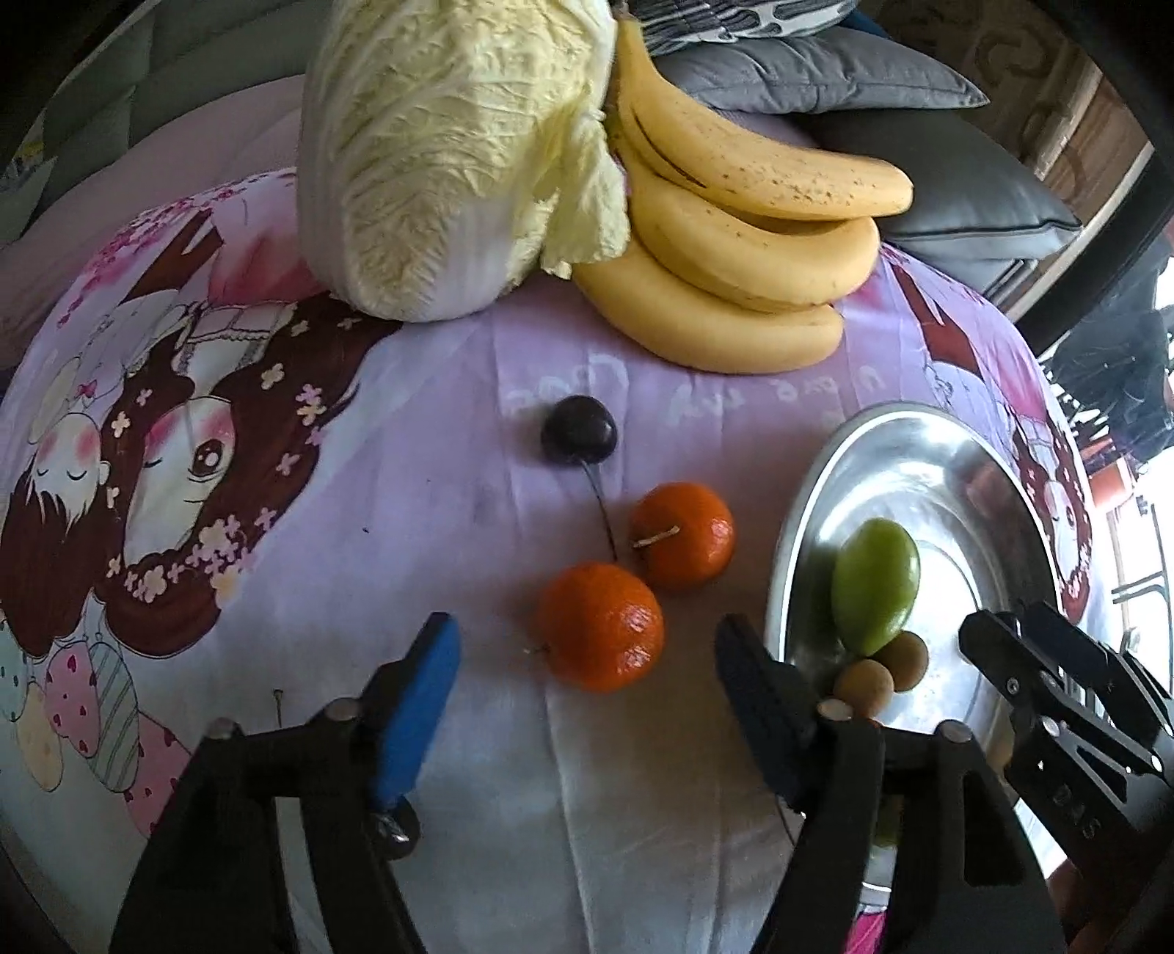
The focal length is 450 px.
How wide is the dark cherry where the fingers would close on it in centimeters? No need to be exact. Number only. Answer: 3
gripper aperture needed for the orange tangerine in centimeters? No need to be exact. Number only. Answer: 4
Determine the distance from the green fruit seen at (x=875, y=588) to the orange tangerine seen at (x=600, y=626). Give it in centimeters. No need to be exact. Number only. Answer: 11
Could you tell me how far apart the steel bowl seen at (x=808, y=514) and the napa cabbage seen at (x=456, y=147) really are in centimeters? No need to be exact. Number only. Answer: 16
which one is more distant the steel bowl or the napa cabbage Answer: steel bowl
